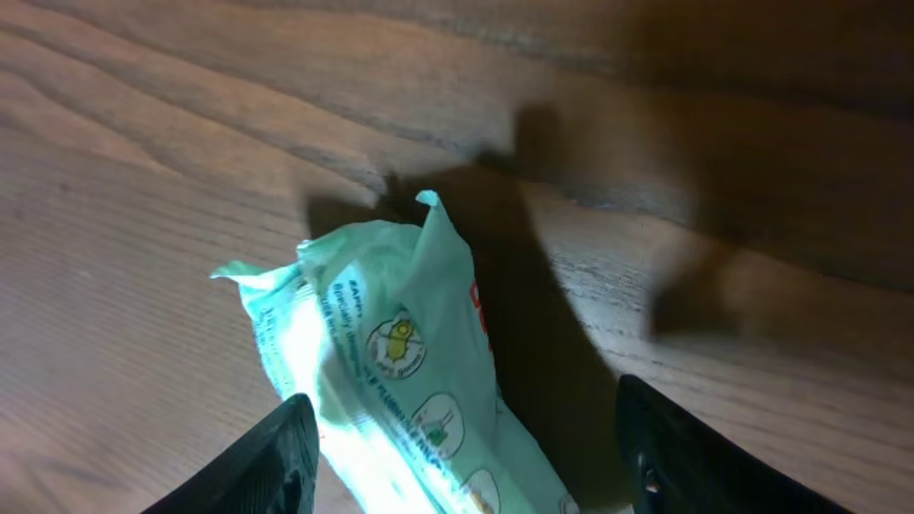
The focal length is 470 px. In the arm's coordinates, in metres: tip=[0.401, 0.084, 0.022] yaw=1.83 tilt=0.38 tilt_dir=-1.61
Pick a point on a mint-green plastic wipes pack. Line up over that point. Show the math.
Mint-green plastic wipes pack: at (366, 314)
Spot straight below the gripper: (451, 424)
Error right in the image ≈ -0.018 m
Error up in the image ≈ 0.022 m
Image right, in the arm's axes = (cos(yaw), sin(yaw)) = (cos(1.83), sin(1.83)) = (-0.256, 0.967)
Image up, in the arm's axes = (-sin(yaw), cos(yaw)) = (-0.967, -0.256)
Move = error right × image right + error up × image up = -0.018 × (-0.256, 0.967) + 0.022 × (-0.967, -0.256) = (-0.017, -0.023) m
Goal = tip + move = (0.401, 0.084) + (-0.017, -0.023) = (0.384, 0.061) m
Length of the move = √((-0.017)² + (-0.023)²) = 0.029 m
Lined up before moving (within 0.02 m)? 0.029 ≥ 0.02, so no
